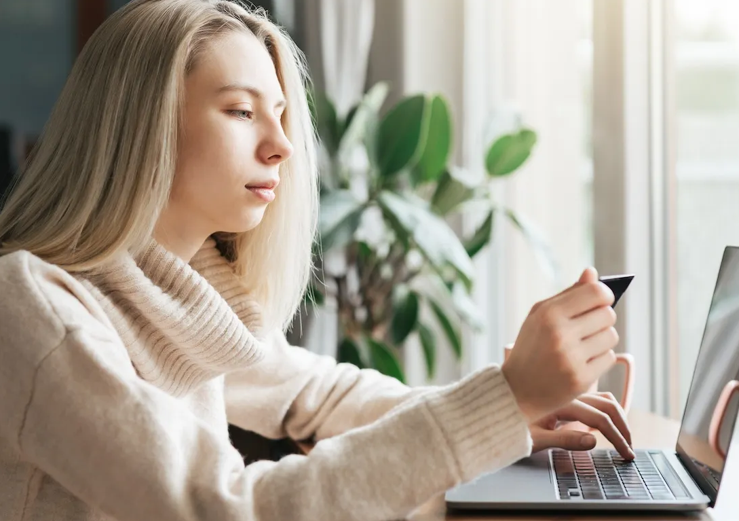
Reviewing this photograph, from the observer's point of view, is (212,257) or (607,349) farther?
(212,257)

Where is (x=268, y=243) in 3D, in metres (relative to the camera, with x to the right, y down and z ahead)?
(-0.12, -0.02, 1.18)

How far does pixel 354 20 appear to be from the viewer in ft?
7.71

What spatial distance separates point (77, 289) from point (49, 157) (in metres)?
0.19

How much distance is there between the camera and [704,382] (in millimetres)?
998

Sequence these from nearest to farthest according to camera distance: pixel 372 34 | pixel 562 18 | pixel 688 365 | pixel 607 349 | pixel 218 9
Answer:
pixel 607 349, pixel 218 9, pixel 688 365, pixel 562 18, pixel 372 34

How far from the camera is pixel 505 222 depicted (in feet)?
8.01

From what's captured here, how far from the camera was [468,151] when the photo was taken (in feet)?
7.97

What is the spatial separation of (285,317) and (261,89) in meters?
0.33

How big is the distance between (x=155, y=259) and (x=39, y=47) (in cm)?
450

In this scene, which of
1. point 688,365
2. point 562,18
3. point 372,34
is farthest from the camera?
point 372,34

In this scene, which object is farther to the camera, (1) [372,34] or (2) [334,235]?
(1) [372,34]

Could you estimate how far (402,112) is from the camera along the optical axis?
195cm

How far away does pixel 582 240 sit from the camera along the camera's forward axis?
2.11m

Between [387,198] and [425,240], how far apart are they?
0.12 m

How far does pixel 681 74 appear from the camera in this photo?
68.3 inches

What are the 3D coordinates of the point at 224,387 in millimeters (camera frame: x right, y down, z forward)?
(-188, 165, 1262)

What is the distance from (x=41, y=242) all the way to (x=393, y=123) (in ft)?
3.64

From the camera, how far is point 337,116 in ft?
6.86

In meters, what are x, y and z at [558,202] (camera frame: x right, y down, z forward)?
(0.43, -0.13, 2.19)

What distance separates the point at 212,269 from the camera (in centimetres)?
112

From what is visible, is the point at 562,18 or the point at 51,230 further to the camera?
the point at 562,18

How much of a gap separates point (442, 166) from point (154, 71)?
1.11m
